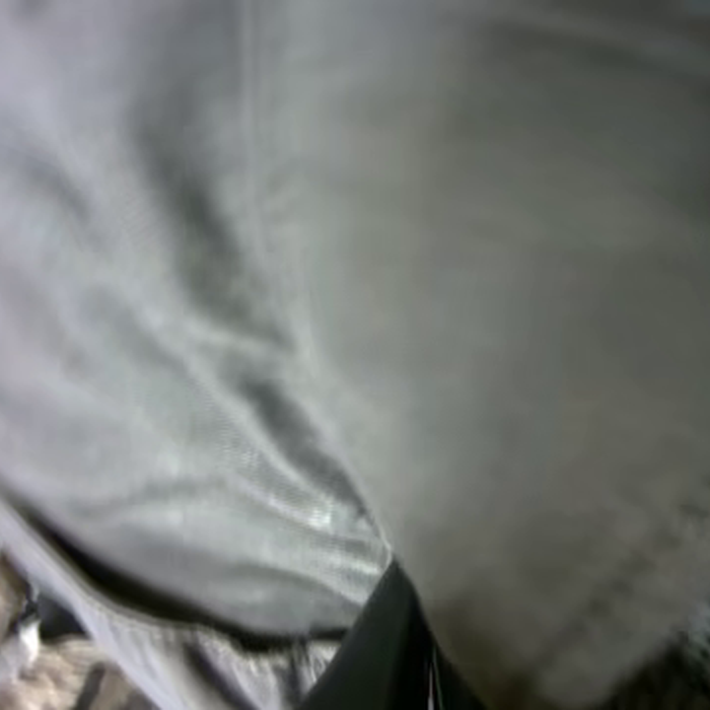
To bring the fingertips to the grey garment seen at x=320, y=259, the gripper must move 0.015 m to the left, 0.046 m up and 0.012 m forward.
